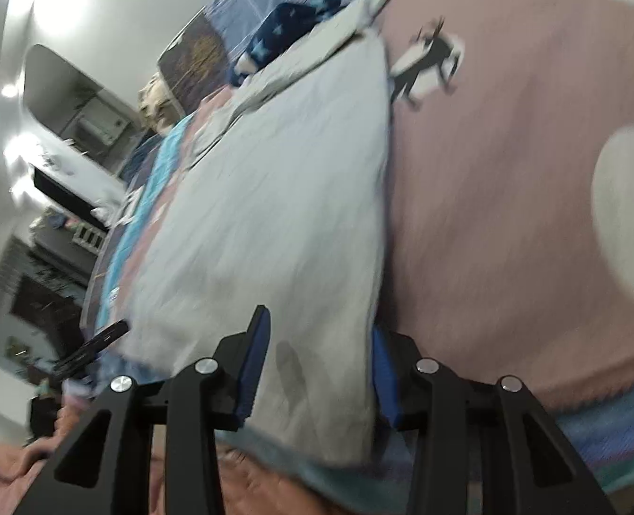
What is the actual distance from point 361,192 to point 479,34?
0.147 m

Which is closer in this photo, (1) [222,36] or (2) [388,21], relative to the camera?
(2) [388,21]

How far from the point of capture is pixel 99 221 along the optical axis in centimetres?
318.4

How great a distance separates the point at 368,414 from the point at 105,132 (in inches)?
184.43

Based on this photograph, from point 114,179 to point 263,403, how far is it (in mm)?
3495

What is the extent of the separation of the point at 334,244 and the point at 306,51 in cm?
38.0

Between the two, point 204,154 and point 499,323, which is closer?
point 499,323

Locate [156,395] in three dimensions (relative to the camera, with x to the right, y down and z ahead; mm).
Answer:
(-46, 41, 67)

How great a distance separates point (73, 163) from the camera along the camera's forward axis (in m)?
2.283

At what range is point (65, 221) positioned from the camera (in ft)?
10.559

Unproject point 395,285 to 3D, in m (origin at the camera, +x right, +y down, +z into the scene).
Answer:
(0.032, 0.012, 0.115)

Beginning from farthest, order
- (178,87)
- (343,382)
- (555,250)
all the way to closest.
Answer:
(178,87)
(343,382)
(555,250)

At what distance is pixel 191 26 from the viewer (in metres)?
1.021

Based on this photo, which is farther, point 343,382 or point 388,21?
point 388,21

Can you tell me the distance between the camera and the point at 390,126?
6.18 inches

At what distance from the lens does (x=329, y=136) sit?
19.0cm

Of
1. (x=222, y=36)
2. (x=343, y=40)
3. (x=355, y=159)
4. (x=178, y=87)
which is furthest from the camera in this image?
(x=178, y=87)

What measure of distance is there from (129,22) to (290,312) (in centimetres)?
200.6

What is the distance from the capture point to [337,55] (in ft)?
0.844

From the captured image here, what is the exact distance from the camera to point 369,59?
0.198m

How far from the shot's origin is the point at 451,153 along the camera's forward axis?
0.119 m

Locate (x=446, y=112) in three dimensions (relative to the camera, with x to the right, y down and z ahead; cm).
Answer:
(7.0, -7.7, 13.2)

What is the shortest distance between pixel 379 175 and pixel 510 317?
0.306 feet
